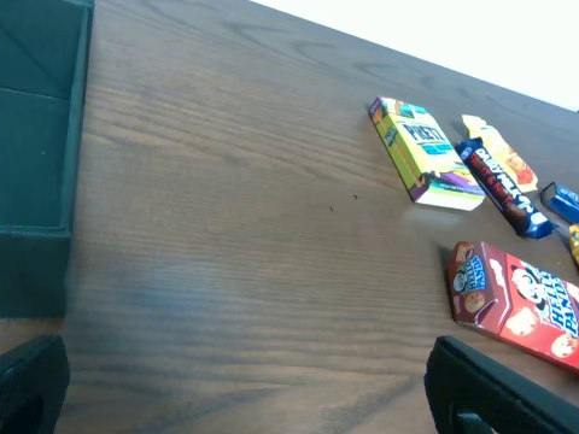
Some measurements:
I'd like the distance from the camera to the box at 440,185. Roughly is fine. 0.38 m
Relative to the gripper, how far over to the left or right is the box at 440,185? Roughly is fine. 0.19 m to the right
